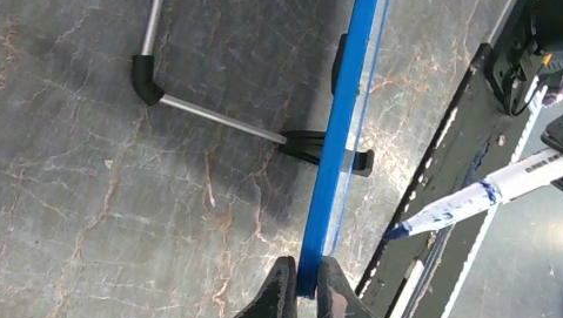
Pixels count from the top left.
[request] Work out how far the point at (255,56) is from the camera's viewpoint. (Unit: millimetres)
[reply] about 314 millimetres
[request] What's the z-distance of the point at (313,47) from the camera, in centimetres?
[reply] about 34.2 centimetres
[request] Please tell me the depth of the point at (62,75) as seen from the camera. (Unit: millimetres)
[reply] about 248 millimetres
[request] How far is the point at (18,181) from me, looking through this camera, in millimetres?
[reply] about 237 millimetres
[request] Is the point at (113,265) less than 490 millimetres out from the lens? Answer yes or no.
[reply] yes
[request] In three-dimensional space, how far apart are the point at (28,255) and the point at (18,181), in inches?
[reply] about 1.4 inches
